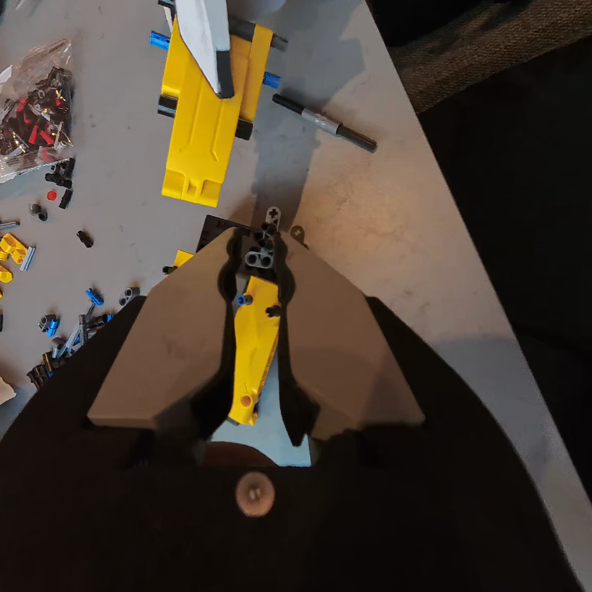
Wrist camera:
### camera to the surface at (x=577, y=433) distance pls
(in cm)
The camera is 29.8 centimetres from the surface at (x=577, y=433).

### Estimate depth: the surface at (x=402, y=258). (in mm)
It's about 177 millimetres away.

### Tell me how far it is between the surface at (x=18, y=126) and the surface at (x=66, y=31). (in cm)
I get 9.2 centimetres.

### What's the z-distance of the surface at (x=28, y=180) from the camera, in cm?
Roughly 26.0 centimetres.

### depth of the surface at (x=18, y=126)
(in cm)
Close to 24.4 centimetres.

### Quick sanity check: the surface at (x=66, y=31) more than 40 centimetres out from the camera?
no

